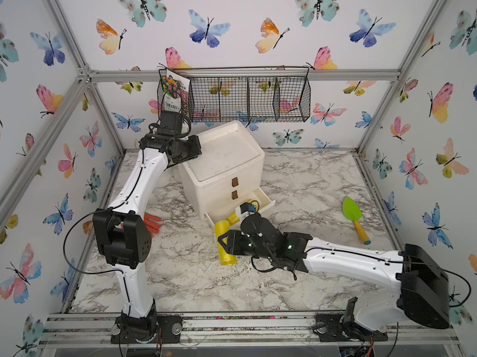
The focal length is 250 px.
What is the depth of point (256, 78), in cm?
94.6
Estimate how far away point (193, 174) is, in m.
0.813
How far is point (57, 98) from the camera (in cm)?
83.5
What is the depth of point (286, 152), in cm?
123.2
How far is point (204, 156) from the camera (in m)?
0.894
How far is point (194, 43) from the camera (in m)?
0.885
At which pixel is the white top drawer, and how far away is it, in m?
(234, 180), 0.854 m
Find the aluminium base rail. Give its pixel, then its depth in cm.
(54, 331), 76.1 cm
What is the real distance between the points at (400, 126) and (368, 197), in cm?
30.8
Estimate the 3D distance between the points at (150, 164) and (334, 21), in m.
0.764
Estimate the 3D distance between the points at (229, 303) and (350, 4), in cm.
102.7
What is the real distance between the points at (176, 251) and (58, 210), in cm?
42.0
